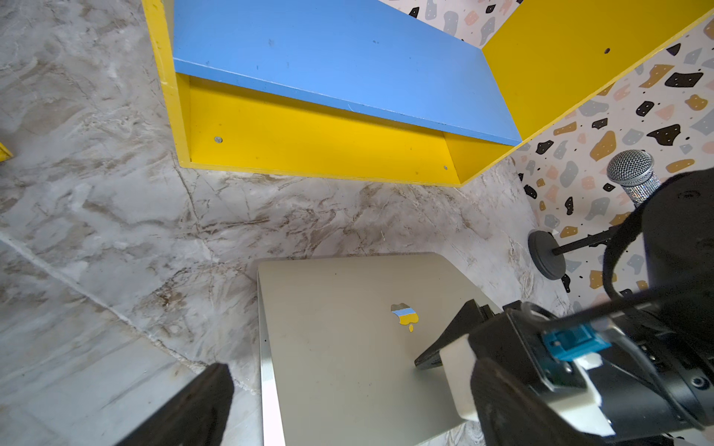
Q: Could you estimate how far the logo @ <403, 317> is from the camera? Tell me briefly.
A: The logo @ <403, 317> sits 271 millimeters from the camera.
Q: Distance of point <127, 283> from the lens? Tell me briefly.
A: The depth of point <127, 283> is 248 millimeters.
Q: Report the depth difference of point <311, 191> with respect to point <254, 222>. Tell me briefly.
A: Behind point <254, 222>, at a greater camera distance, sits point <311, 191>, by 52 millimeters.
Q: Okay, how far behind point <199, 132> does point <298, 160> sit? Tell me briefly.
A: In this image, point <298, 160> is behind point <199, 132> by roughly 54 millimeters.
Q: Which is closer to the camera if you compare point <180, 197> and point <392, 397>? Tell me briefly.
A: Checking point <180, 197> against point <392, 397>, the one with less depth is point <392, 397>.
